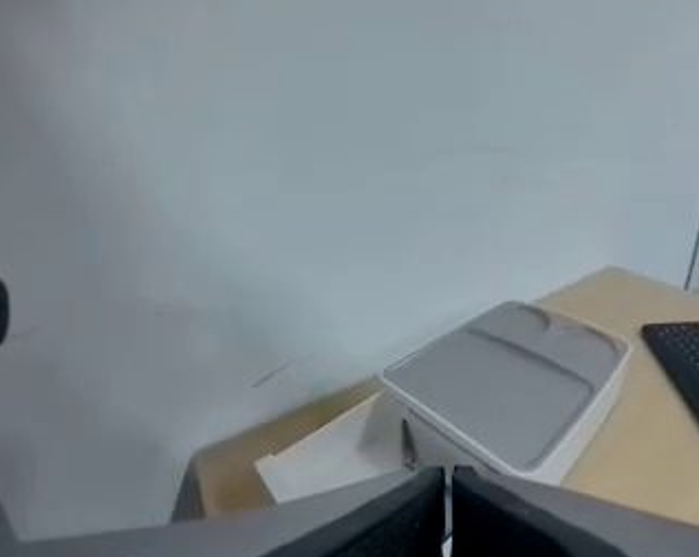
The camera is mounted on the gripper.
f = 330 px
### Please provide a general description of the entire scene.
A light wooden desk stands against a pale wall, and a white container with a grey lid rests on it beside an open white box or tray. Part of a black keyboard is visible at the right edge. Dark gripper parts appear along the bottom of the view.

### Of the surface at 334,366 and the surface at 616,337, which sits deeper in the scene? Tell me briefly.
The surface at 334,366, by depth.

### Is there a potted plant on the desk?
No, there is not.

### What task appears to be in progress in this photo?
Possibly handling the containers on a desk

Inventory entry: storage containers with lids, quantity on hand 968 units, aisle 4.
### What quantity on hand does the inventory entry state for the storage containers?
968 units

